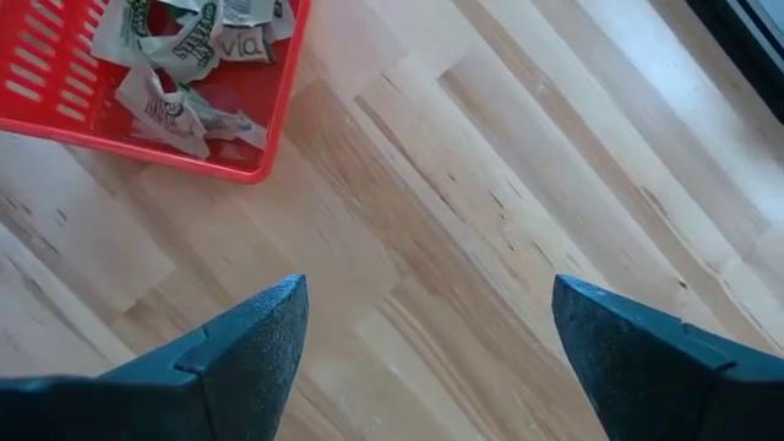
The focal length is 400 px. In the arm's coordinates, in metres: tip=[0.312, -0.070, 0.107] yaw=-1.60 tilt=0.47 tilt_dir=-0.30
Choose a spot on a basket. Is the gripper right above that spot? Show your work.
Basket: at (61, 108)
Spot straight below the gripper: (389, 273)
Error right in the image ~ -0.155 m
Error up in the image ~ 0.077 m
Image right, in the arm's axes = (cos(yaw), sin(yaw)) = (cos(-1.60), sin(-1.60)) = (-0.029, -1.000)
Image up, in the arm's axes = (-sin(yaw), cos(yaw)) = (1.000, -0.029)
Move = error right * image right + error up * image up = -0.155 * (-0.029, -1.000) + 0.077 * (1.000, -0.029) = (0.081, 0.153) m
Goal = tip + move = (0.312, -0.070) + (0.081, 0.153) = (0.393, 0.083) m
Distance to move = sqrt(0.081**2 + 0.153**2) = 0.173 m
Lined up (within 0.02 m)? 0.173 >= 0.02, so no
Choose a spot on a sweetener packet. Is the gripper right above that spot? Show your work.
Sweetener packet: at (164, 114)
Spot straight below the gripper: (389, 273)
Error right in the image ~ -0.117 m
Error up in the image ~ 0.082 m
Image right, in the arm's axes = (cos(yaw), sin(yaw)) = (cos(-1.60), sin(-1.60)) = (-0.029, -1.000)
Image up, in the arm's axes = (-sin(yaw), cos(yaw)) = (1.000, -0.029)
Move = error right * image right + error up * image up = -0.117 * (-0.029, -1.000) + 0.082 * (1.000, -0.029) = (0.085, 0.115) m
Goal = tip + move = (0.312, -0.070) + (0.085, 0.115) = (0.397, 0.045) m
Distance to move = sqrt(0.085**2 + 0.115**2) = 0.143 m
Lined up (within 0.02 m)? 0.143 >= 0.02, so no
